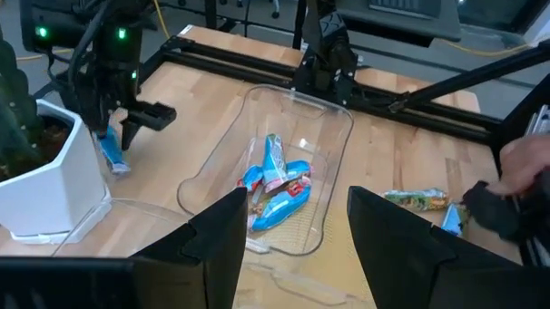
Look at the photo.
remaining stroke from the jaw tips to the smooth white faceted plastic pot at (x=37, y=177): 0.173 m
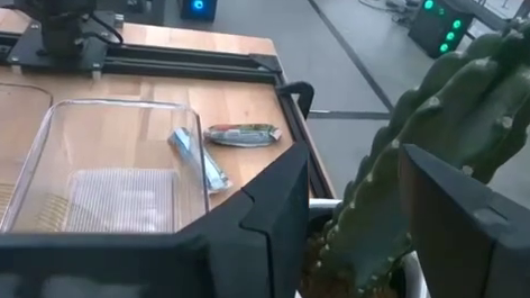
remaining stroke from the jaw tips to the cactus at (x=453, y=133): 0.059 m
